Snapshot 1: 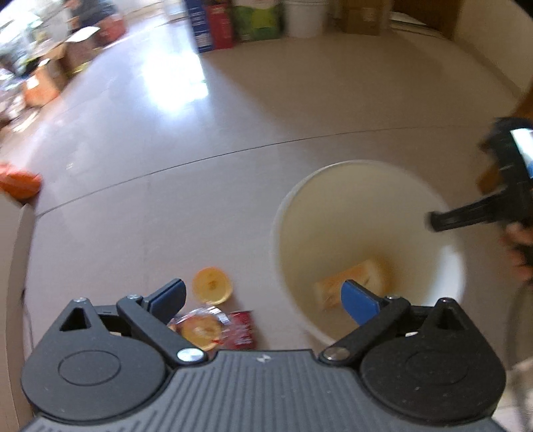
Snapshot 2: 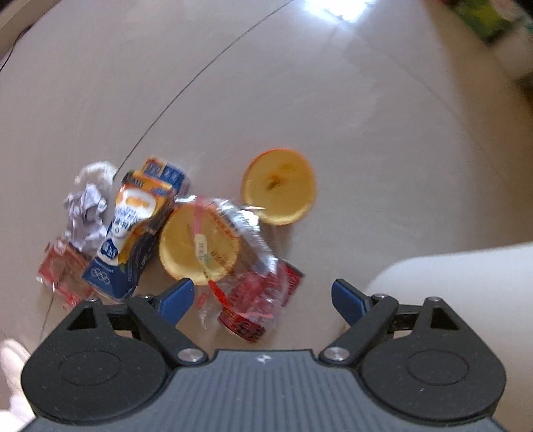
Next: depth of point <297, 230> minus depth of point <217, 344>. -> 3.8 centimeters
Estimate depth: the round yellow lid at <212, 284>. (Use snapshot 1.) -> 49.7 centimeters
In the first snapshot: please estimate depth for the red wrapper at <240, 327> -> 42.5 centimeters
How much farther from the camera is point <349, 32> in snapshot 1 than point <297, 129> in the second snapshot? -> 72.6 centimeters
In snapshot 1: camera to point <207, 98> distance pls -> 78.4 centimeters
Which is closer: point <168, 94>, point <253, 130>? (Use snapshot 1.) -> Point <253, 130>
